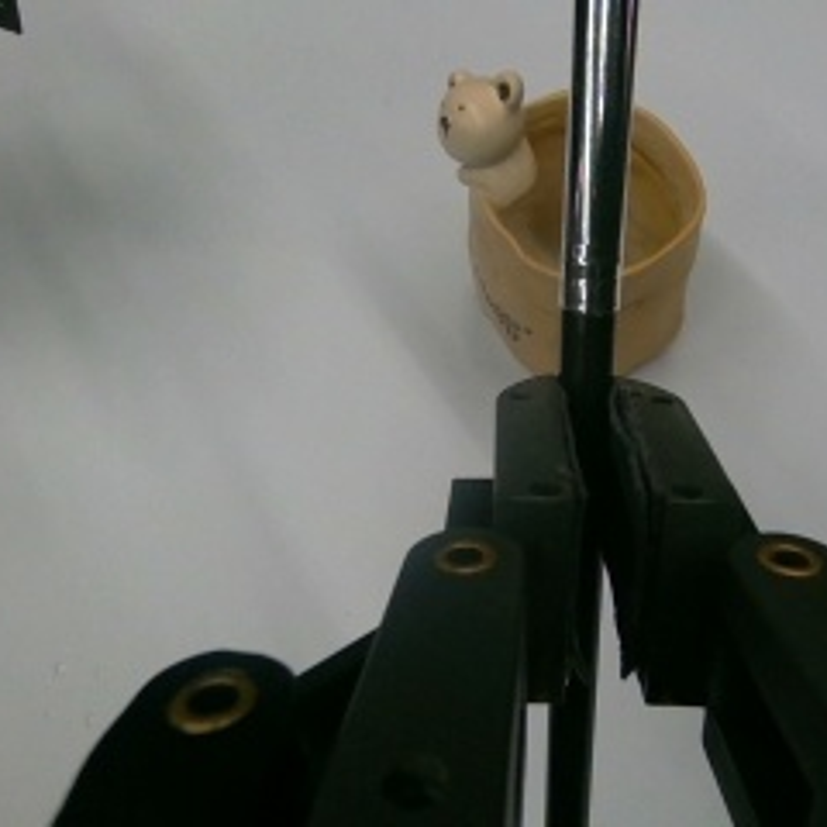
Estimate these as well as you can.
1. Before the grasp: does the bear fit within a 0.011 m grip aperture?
No.
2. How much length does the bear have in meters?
Somewhere around 0.037 m.
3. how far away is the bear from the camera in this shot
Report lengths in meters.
Its depth is about 0.214 m.
